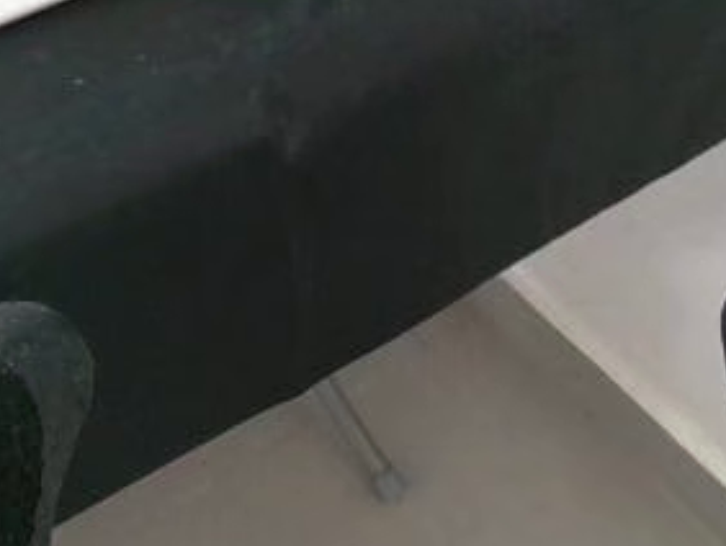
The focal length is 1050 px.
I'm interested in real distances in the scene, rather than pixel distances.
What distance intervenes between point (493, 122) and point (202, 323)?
0.109 meters

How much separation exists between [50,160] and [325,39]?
0.086 metres

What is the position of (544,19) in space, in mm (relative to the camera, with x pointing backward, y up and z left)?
(-322, 79, -56)

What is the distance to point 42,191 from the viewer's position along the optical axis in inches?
10.19

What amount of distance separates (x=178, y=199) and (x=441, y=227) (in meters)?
0.097

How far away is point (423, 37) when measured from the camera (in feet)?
1.012

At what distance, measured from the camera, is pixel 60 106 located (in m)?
0.271

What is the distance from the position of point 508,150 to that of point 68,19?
5.58 inches

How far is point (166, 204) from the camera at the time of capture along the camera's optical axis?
27.2 centimetres

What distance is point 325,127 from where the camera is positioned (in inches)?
11.45

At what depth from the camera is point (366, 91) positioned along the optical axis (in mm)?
297

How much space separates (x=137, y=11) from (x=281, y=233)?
7.5cm

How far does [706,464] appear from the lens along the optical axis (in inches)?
43.77

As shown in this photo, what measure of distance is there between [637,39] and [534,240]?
0.077 m

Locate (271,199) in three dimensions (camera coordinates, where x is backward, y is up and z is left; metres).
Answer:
(-0.290, 0.020, 0.025)

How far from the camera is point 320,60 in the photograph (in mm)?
295

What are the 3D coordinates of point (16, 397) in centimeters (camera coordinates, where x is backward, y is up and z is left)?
(-8.5, -1.0, 2.8)

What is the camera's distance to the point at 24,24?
0.930ft
